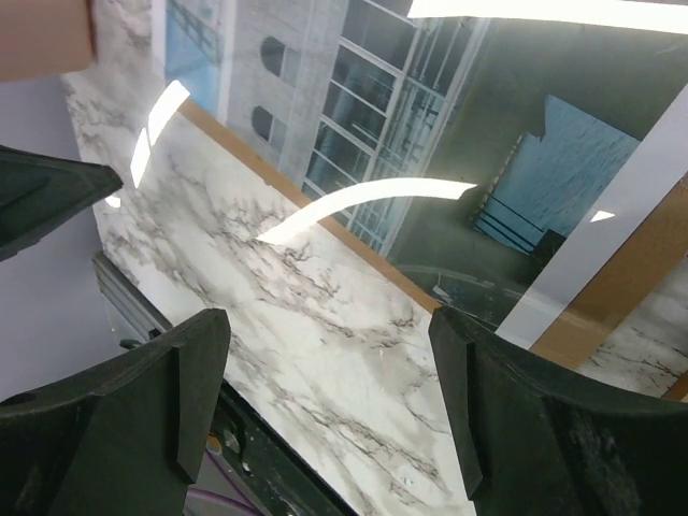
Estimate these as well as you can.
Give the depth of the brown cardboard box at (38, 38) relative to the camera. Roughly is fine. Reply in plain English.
Maybe 33 centimetres.
